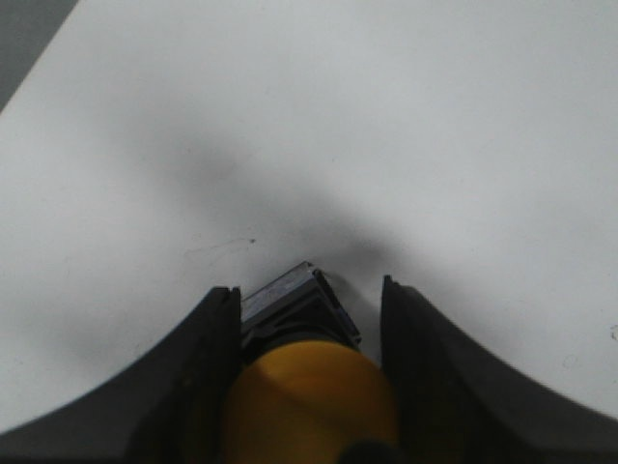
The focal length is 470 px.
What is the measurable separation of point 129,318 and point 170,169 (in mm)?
54

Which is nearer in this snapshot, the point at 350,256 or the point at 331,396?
the point at 331,396

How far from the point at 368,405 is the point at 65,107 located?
130 millimetres

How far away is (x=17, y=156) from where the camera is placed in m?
0.155

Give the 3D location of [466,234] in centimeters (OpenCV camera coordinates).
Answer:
(5.9, 0.9, 17.9)

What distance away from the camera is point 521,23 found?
0.564 feet

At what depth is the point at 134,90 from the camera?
0.157 m

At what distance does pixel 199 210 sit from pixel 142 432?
10.7 centimetres

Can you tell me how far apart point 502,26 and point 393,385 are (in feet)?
0.429

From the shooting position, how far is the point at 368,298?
0.177 metres

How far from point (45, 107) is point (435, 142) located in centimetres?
13.3

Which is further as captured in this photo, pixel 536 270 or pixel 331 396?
pixel 536 270

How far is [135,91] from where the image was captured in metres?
0.157

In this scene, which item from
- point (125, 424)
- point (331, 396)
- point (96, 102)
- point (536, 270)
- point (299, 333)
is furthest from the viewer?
point (536, 270)

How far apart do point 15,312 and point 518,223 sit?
18.1 centimetres

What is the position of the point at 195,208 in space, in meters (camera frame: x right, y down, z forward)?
(-0.040, -0.001, 0.164)

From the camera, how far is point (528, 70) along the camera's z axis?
0.174 m

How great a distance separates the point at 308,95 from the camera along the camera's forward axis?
0.165 meters

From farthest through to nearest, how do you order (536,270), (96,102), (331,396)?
(536,270)
(96,102)
(331,396)

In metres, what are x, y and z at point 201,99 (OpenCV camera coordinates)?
(-0.037, -0.038, 0.160)

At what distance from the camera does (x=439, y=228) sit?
0.177 metres

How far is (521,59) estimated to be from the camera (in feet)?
0.570
